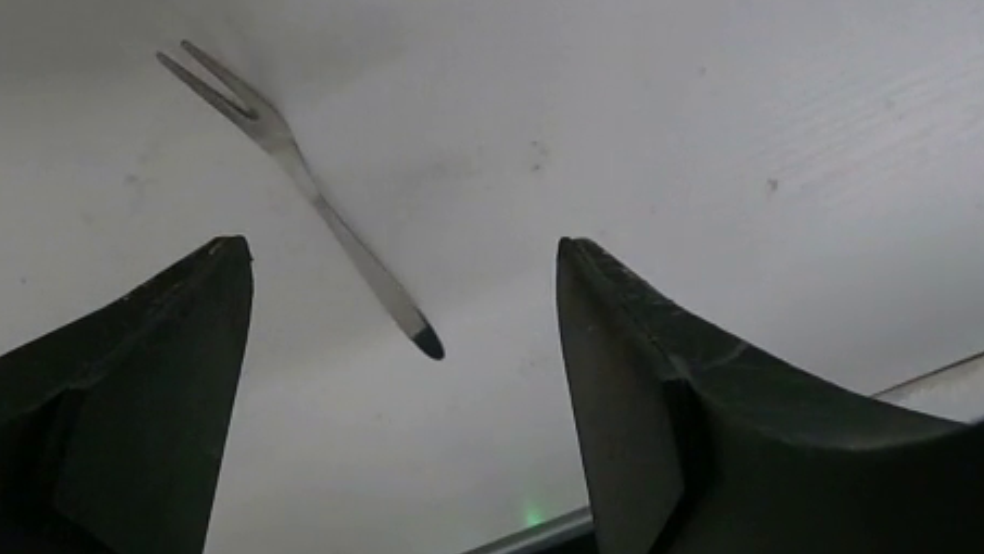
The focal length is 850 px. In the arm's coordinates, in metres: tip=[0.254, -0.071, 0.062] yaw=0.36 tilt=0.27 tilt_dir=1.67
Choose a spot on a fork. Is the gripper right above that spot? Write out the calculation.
Fork: at (363, 257)
Where the gripper would land: (386, 97)
Offset right in the image ≈ -0.008 m
Offset up in the image ≈ -0.049 m
Image right, in the arm's axes = (cos(yaw), sin(yaw)) = (cos(0.36), sin(0.36)) = (0.936, 0.352)
Image up, in the arm's axes = (-sin(yaw), cos(yaw)) = (-0.352, 0.936)
Move = offset right × image right + offset up × image up = -0.008 × (0.936, 0.352) + (-0.049) × (-0.352, 0.936) = (0.010, -0.049) m
Goal = tip + move = (0.254, -0.071) + (0.010, -0.049) = (0.264, -0.120) m
Distance to move = √(0.010² + (-0.049)²) = 0.050 m
Lined up (within 0.02 m)? 0.050 ≥ 0.02, so no
